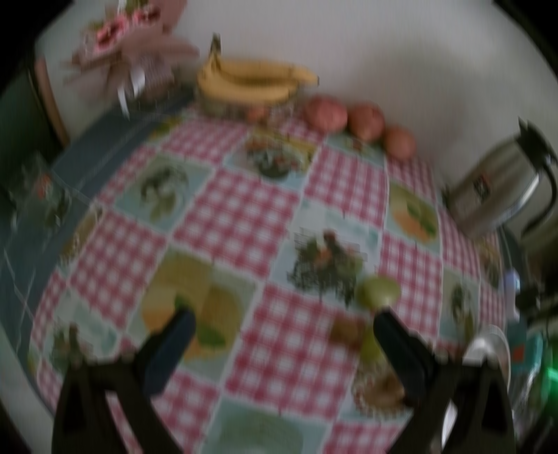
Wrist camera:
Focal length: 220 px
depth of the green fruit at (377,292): 20.5 centimeters
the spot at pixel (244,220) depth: 25.5 centimeters
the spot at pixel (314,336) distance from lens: 20.9 centimeters
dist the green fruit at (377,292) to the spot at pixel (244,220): 17.2 centimeters
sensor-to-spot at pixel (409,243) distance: 27.8 centimeters
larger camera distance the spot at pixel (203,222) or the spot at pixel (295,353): The spot at pixel (203,222)
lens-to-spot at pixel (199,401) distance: 16.0 centimeters
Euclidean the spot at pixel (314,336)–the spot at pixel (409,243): 19.7 centimeters
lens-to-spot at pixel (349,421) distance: 16.9 centimeters
